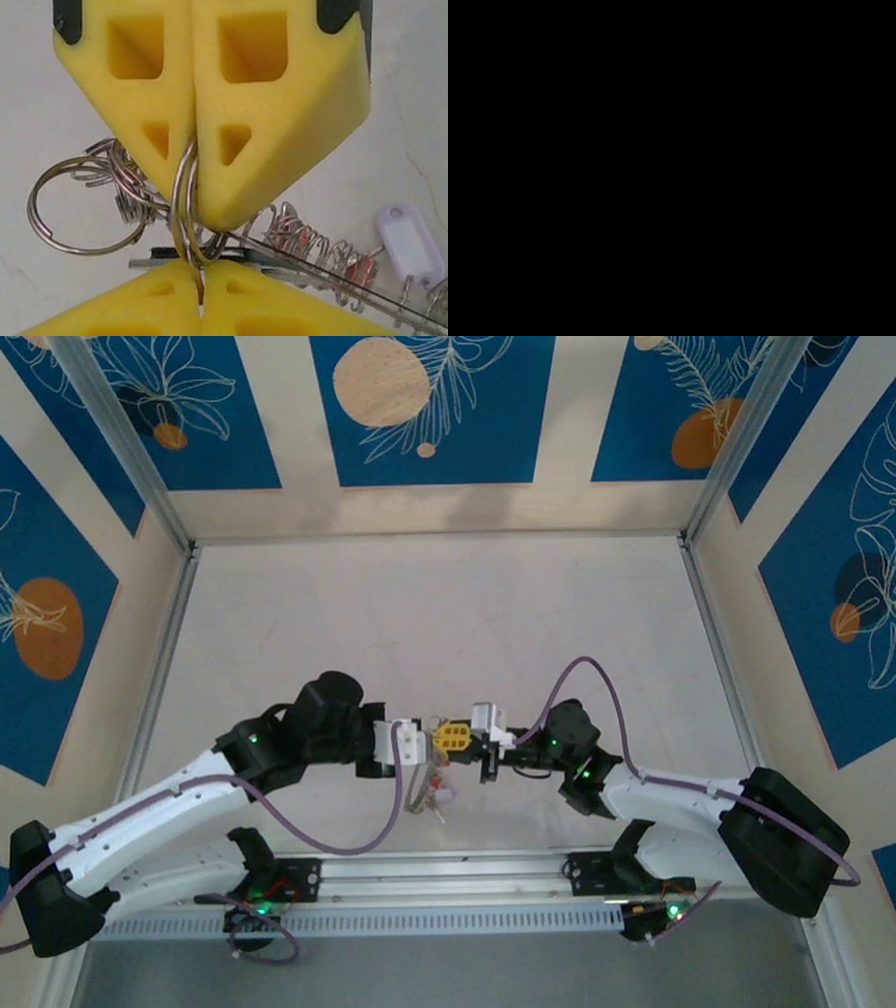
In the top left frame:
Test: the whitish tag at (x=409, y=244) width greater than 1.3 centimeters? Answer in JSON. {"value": true}
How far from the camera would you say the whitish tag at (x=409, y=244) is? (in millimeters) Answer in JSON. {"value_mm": 260}
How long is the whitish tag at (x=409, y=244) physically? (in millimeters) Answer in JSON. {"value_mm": 43}
